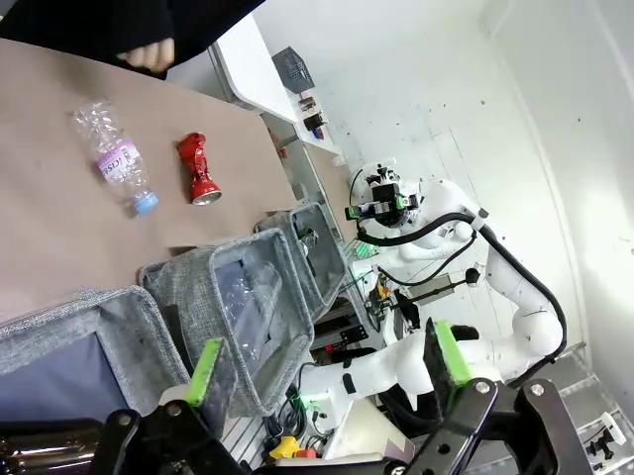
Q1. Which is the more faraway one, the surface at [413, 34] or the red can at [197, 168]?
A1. The surface at [413, 34].

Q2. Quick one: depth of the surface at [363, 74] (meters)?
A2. 3.27 m.

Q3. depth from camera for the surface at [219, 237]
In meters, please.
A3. 0.63 m.

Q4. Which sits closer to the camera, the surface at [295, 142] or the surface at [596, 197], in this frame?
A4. The surface at [295, 142].

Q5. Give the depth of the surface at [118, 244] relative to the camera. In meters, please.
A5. 0.40 m.

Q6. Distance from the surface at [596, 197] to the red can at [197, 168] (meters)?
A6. 3.10 m.

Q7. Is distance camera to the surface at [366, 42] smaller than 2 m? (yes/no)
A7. No.

